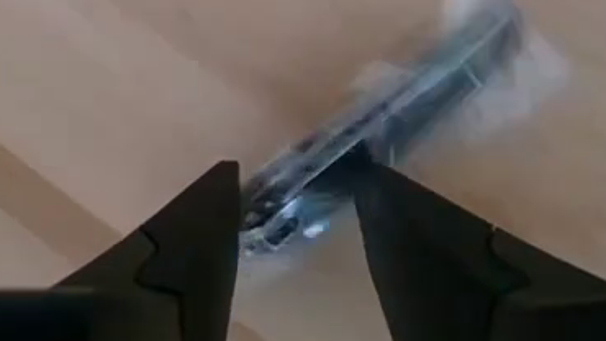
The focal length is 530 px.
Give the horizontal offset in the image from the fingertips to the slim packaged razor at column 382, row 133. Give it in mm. right: 15
